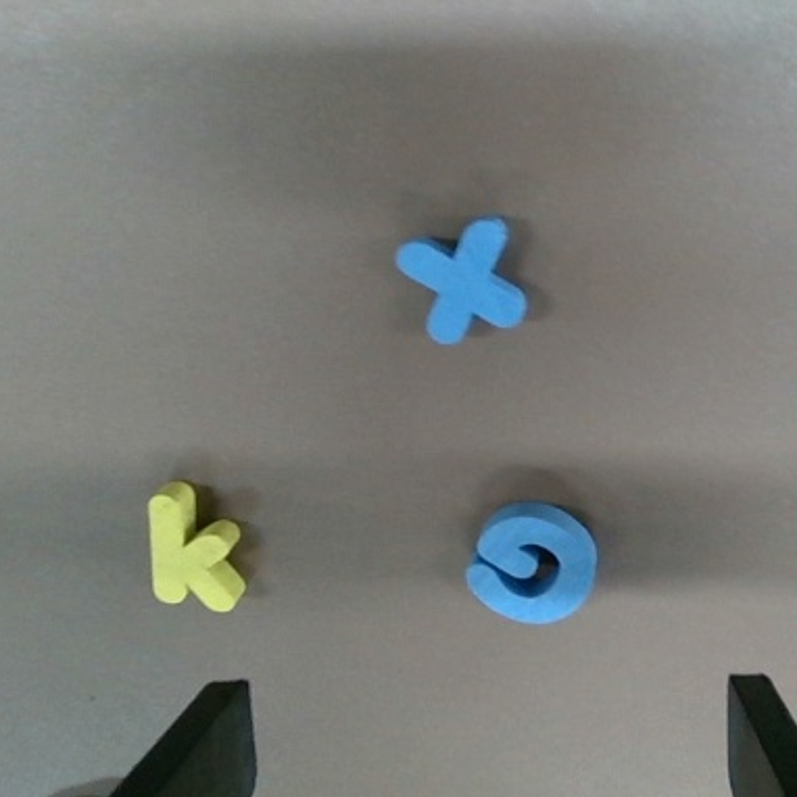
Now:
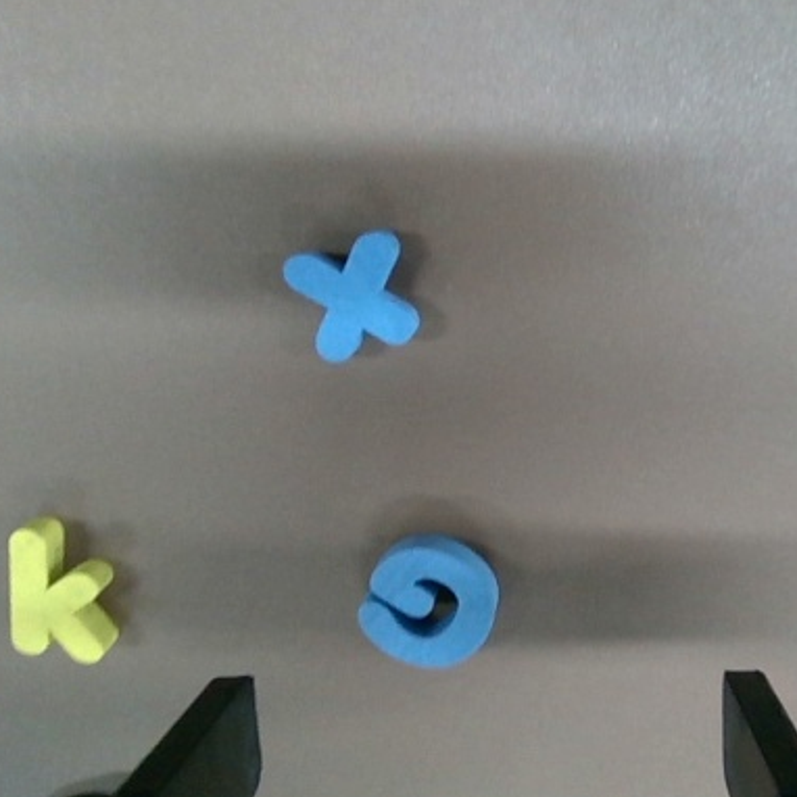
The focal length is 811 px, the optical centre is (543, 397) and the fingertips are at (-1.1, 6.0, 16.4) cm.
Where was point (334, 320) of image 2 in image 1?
[445, 304]
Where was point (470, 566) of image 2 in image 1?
[570, 532]
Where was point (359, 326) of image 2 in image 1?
[469, 310]
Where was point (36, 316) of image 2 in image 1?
[164, 296]
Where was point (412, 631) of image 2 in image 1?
[517, 590]
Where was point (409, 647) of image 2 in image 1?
[514, 605]
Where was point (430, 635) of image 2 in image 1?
[534, 594]
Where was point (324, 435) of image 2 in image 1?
[433, 409]
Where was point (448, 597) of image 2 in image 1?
[550, 560]
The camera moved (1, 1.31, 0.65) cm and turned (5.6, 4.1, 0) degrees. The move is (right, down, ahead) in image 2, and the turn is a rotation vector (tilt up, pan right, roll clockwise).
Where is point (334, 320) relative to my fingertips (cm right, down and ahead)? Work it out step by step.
In image 1: (445, 304)
Lens distortion: small
Corrected for the turn = (445, 304) rotated by (-5.6, -4.1, 0) degrees = (386, 383)
Shift in y = 383 - 320 = 63 px
Pixels from centre = 383 - 397 = -14 px
Depth = (focal length × move down - pixels from centre × move ahead) / shift = (811 × 1.31 - (-14) × 0.65) / 63 = (1062.41 - (-9.1)) / 63 = 1071.51 / 63 = 17.0 cm
Right of the camera = (x - centre x) × depth / focal length = (334 - 543) × 17.0 / 811 = -4.4 cm
Down from the camera = (y - centre y) × depth / focal length = (320 - 397) × 17.0 / 811 = -1.6 cm
From the fingertips = (right, down, depth) - fingertips = (-4.4, -1.6, 17.0) - (-1.1, 6.0, 16.4) = (-3.3, -7.6, 0.6) cm
Between the fingers? no
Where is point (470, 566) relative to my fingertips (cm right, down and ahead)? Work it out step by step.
In image 1: (570, 532)
Lens distortion: small
Corrected for the turn = (570, 532) rotated by (-5.6, -4.1, 0) degrees = (512, 615)
Shift in y = 615 - 566 = 49 px
Pixels from centre = 615 - 397 = 218 px
Depth = (focal length × move down - pixels from centre × move ahead) / shift = (811 × 1.31 - 218 × 0.65) / 49 = (1062.41 - 141.7) / 49 = 920.71 / 49 = 18.8 cm
Right of the camera = (x - centre x) × depth / focal length = (470 - 543) × 18.8 / 811 = -1.7 cm
Down from the camera = (y - centre y) × depth / focal length = (566 - 397) × 18.8 / 811 = 3.9 cm
From the fingertips = (right, down, depth) - fingertips = (-1.7, 3.9, 18.8) - (-1.1, 6.0, 16.4) = (-0.6, -2.1, 2.4) cm
Between the fingers? no
